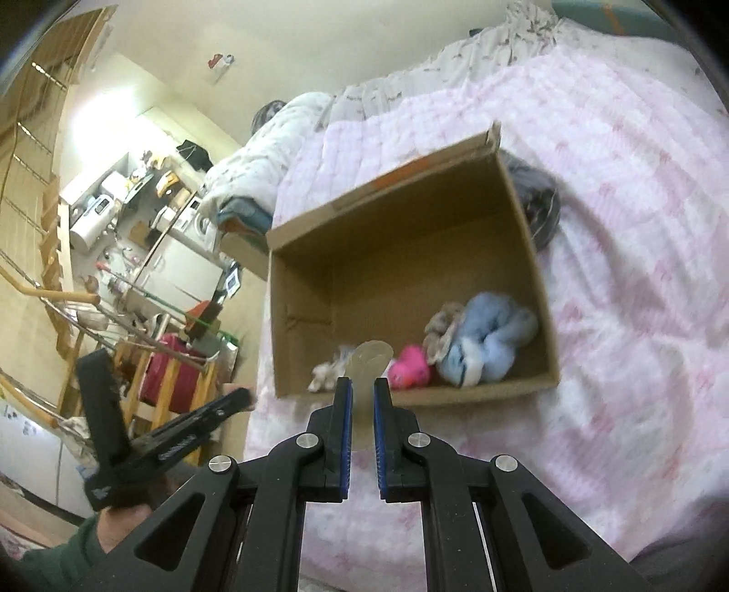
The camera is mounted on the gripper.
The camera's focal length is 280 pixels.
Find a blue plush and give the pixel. (487, 342)
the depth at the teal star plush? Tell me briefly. I can't find the teal star plush in this picture.
